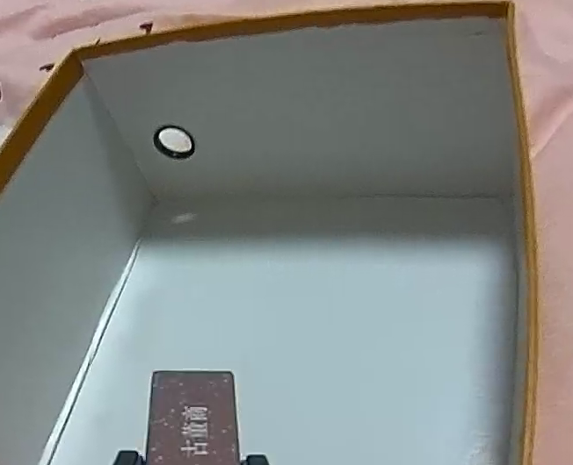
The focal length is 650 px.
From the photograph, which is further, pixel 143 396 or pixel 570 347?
pixel 143 396

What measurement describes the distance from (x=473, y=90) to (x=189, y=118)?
0.15 metres

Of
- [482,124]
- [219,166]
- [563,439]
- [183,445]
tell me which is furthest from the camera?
[219,166]

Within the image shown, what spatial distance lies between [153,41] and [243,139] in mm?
73

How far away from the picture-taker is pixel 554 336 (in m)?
0.26

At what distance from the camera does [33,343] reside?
28.6cm

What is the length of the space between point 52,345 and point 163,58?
0.15 metres

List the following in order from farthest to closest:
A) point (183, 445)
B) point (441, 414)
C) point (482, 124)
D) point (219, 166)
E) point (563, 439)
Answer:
point (219, 166) → point (482, 124) → point (441, 414) → point (563, 439) → point (183, 445)

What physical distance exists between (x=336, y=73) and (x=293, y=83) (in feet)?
0.07

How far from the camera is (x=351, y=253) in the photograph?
0.33m

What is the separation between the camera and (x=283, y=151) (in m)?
0.35

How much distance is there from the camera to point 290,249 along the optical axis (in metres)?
0.34

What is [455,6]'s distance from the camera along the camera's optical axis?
26.0 centimetres

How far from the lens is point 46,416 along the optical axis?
292mm

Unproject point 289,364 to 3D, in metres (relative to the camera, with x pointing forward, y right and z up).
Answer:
(0.298, 0.002, -0.060)

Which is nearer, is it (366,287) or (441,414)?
(441,414)

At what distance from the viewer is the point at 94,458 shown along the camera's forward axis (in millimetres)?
284

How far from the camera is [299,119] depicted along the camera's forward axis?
32.8 cm

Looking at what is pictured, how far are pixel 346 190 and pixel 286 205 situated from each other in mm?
35

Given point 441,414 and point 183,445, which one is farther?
point 441,414

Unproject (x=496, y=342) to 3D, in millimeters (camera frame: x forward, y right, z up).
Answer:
(282, 95, -47)

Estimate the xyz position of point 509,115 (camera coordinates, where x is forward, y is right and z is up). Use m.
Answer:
(0.293, 0.105, 0.056)

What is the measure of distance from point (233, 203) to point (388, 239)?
0.09 metres
